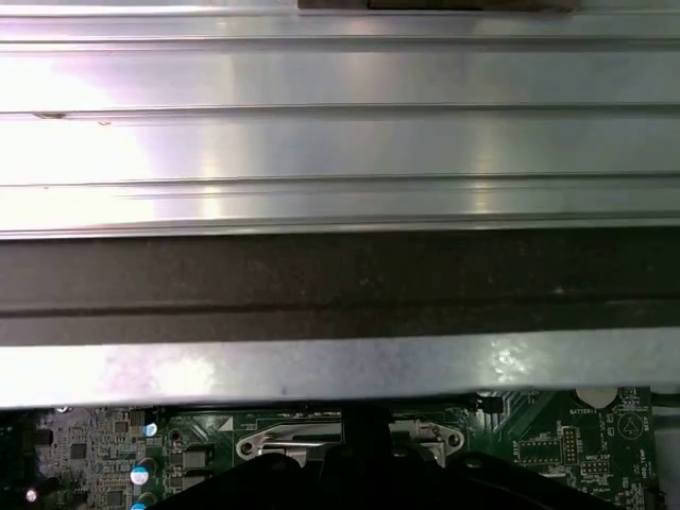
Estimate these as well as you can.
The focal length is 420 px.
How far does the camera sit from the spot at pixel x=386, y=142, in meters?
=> 0.23 meters.
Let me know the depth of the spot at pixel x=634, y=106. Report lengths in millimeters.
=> 236 millimeters.
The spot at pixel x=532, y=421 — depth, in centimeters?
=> 19 centimeters.
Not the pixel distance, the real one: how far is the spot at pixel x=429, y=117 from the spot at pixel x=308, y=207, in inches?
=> 3 inches.
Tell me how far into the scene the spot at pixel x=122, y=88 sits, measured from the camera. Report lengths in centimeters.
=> 23 centimeters.
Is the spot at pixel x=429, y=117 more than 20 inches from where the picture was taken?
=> No.
